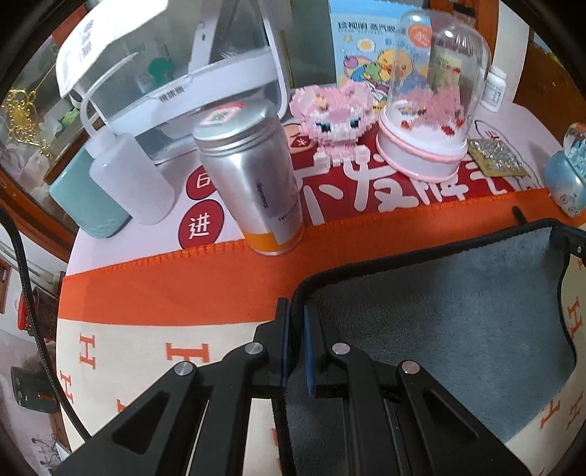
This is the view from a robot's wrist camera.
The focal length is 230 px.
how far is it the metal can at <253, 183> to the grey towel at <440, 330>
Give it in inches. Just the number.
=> 6.4
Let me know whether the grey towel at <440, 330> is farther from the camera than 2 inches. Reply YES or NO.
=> YES
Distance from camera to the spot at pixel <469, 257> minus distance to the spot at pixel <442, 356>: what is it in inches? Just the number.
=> 1.2
